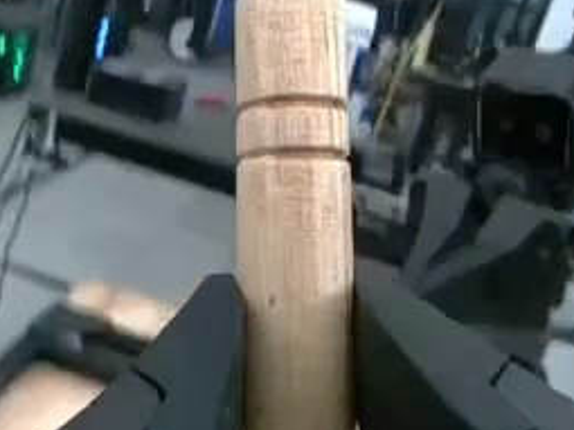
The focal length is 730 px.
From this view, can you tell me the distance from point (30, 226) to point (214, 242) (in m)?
0.844

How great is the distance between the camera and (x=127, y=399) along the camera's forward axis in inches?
2.70

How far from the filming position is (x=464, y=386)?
0.072 meters

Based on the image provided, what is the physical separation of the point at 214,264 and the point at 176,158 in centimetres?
218.7

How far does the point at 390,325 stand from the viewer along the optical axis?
0.286ft

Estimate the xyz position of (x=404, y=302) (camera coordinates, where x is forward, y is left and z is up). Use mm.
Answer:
(95, -15, -11)

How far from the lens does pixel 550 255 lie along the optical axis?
0.318m

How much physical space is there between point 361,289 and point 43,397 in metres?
0.538

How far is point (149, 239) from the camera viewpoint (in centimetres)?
315.2

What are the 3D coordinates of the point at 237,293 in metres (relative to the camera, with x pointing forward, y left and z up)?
(0.097, 0.007, -0.010)

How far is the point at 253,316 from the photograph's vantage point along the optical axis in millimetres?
96

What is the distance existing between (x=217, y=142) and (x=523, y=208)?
686 mm

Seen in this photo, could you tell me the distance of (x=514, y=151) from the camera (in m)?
0.347

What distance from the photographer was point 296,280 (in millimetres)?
94

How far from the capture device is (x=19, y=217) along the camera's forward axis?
2.951 m

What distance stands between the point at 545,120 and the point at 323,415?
26.8cm

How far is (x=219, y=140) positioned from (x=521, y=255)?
2.300 ft

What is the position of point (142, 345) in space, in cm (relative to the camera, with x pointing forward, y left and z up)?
(67.3, 13.5, -12.0)
